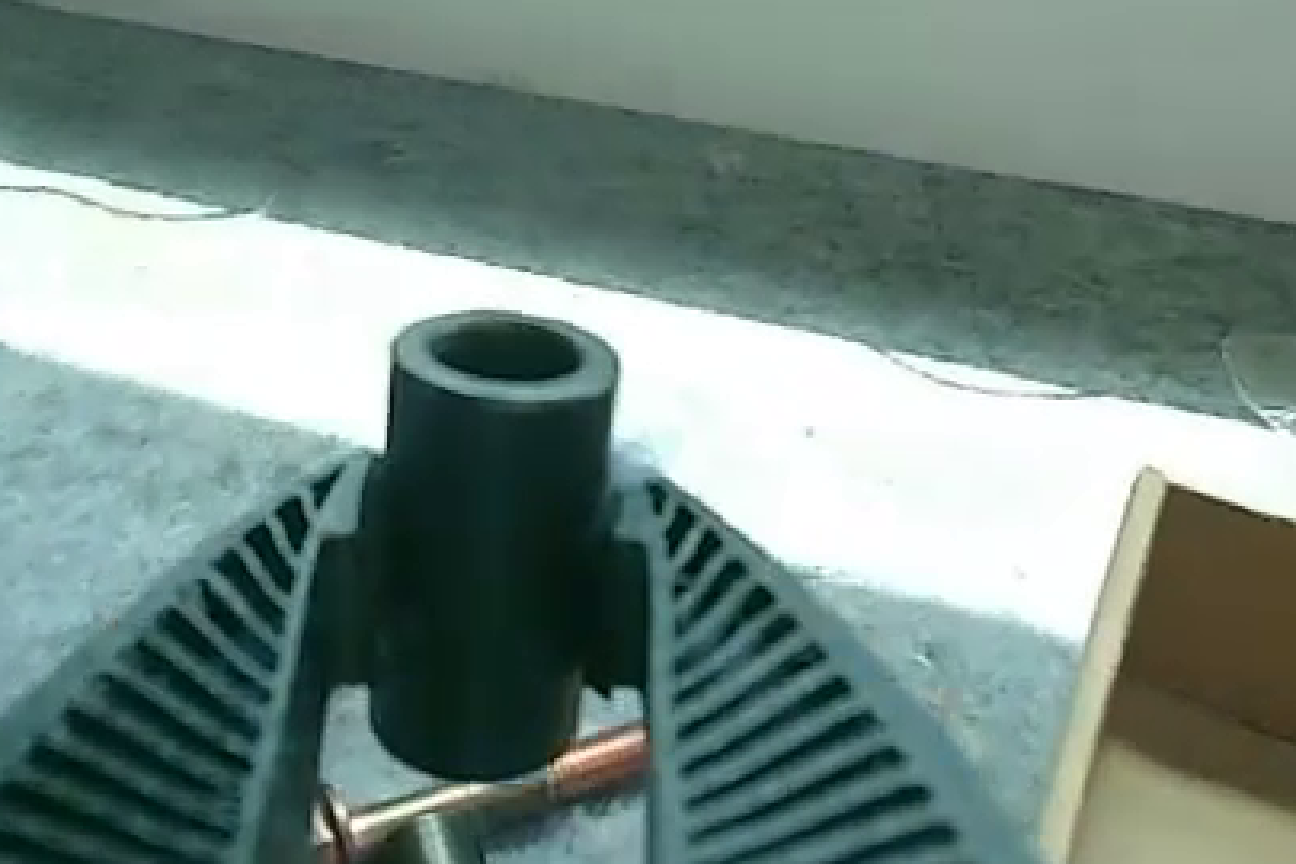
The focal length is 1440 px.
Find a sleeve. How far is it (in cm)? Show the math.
Position in the image: (500, 414)
Opposite edges: (486, 311), (499, 778)
Size in the image = √((499 - 486)² + (778 - 311)²) = 467 px
Physical size ≈ 4.1 cm
Distance from the camera = focal length × physical size / size in the image = 1440 × 4.1 / 467 = 12.6 cm
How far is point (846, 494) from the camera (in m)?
0.333
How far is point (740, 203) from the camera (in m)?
0.450
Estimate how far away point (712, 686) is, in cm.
9.8
